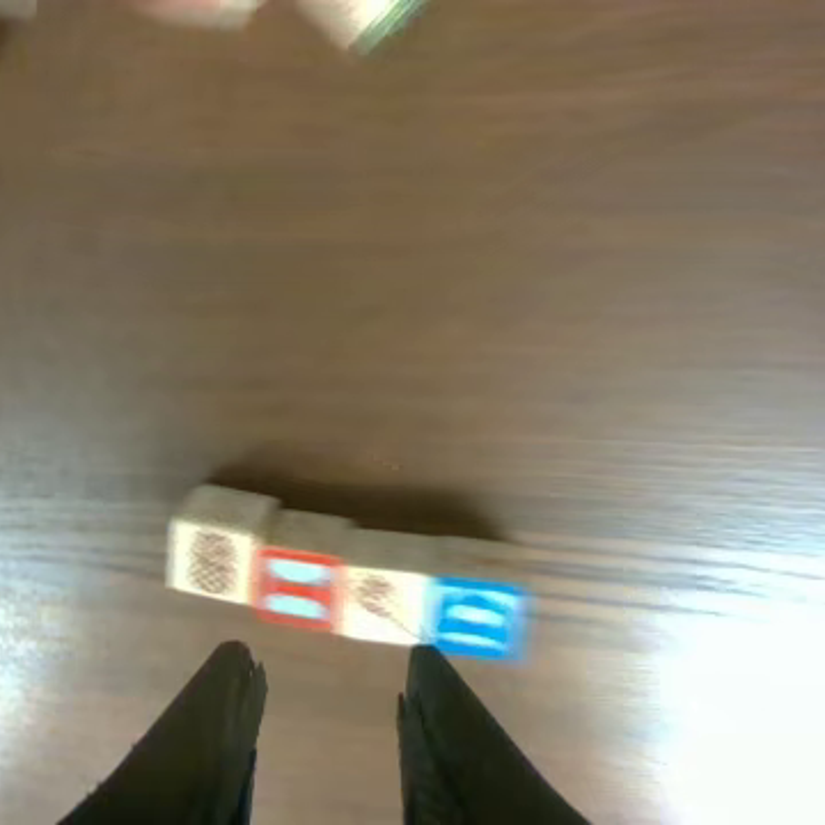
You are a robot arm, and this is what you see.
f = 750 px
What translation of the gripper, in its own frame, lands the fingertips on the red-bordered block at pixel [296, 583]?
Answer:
1.0 cm left, then 8.4 cm down, then 13.0 cm forward
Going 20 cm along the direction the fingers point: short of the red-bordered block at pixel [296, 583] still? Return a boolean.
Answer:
false
